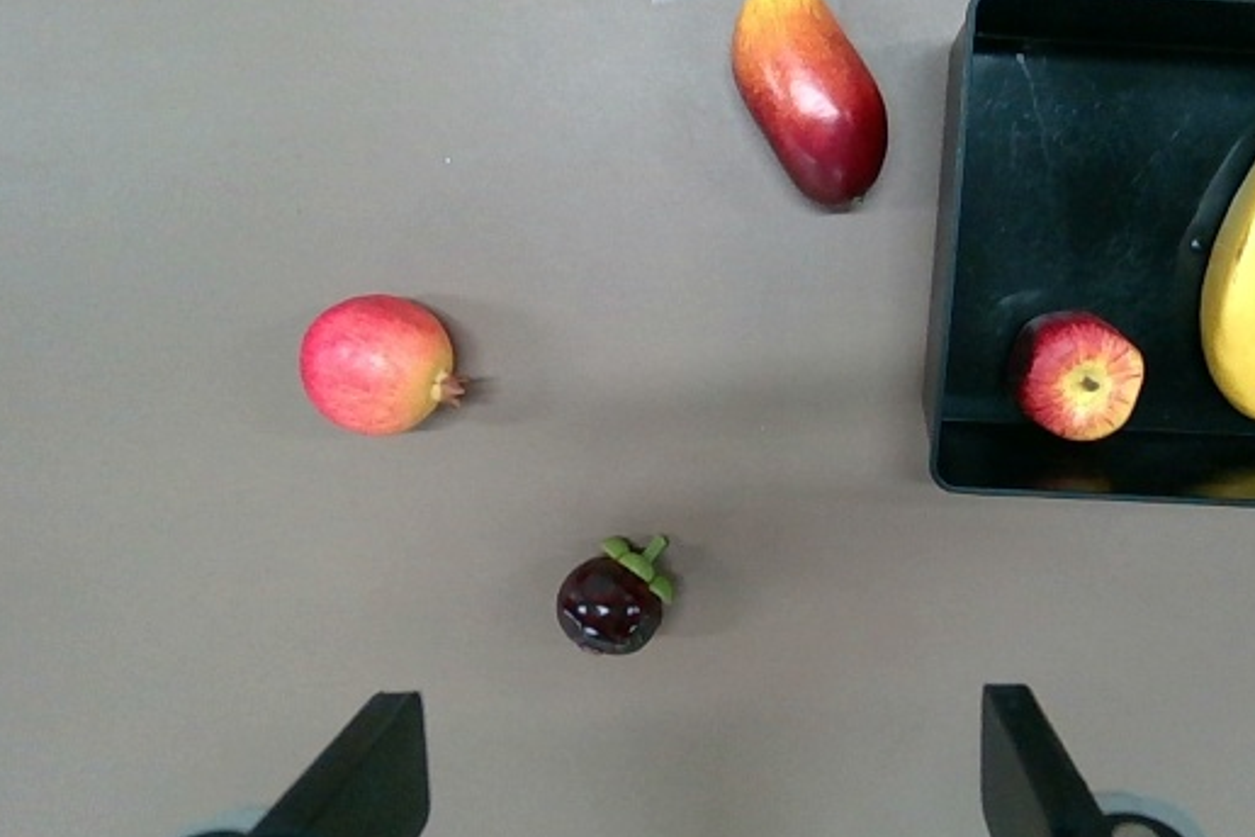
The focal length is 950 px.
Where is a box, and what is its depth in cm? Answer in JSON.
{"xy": [1110, 113], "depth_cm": 52.6}
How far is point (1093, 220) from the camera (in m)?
0.538
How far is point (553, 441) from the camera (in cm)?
56.7
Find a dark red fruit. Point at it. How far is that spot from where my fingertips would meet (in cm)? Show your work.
Where the fingertips would meet: pixel (709, 710), depth ≈ 16.4 cm
Dark red fruit: pixel (611, 599), depth ≈ 53.5 cm
Ahead = object depth − fingertip depth = 53.5 − 16.4 = 37.1 cm
Right of the fingertips ≈ -7.9 cm
Down from the fingertips ≈ 7.7 cm
Total distance = √(ahead² + right² + down²) = √(37.1² + (-7.9)² + 7.7²) = 38.7 cm
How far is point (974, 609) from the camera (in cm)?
58.7
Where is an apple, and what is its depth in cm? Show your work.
Pixel: (1078, 373)
Opposite edges: (1014, 343), (1134, 403)
Span in pixels = √((1134 − 1014)² + (403 − 343)²) = 134 px
True span ≈ 7.0 cm
Distance from the camera = focal length × true span ÷ span in pixels = 950 × 7.0 ÷ 134 = 49.6 cm
